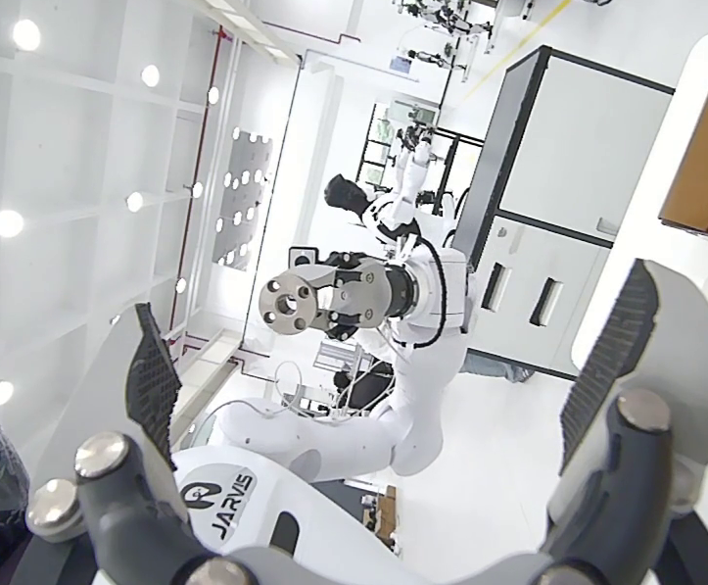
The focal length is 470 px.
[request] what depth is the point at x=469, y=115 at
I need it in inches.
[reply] Looks like 205.5 inches.
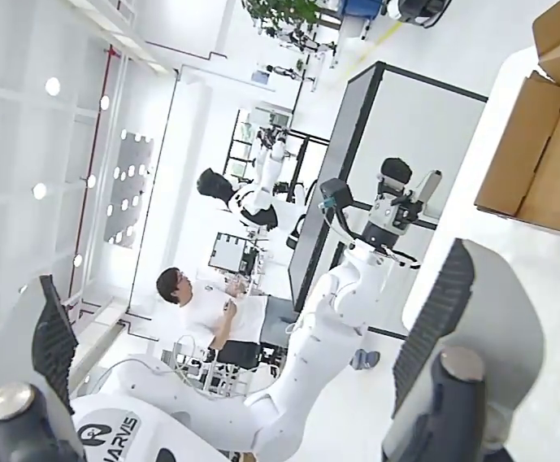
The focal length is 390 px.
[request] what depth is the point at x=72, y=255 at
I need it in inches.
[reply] Looks like 233.8 inches.
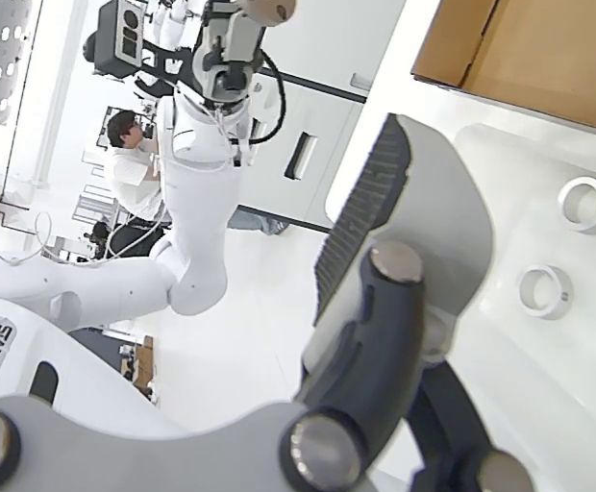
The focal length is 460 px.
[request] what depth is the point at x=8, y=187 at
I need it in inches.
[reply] Looks like 226.4 inches.
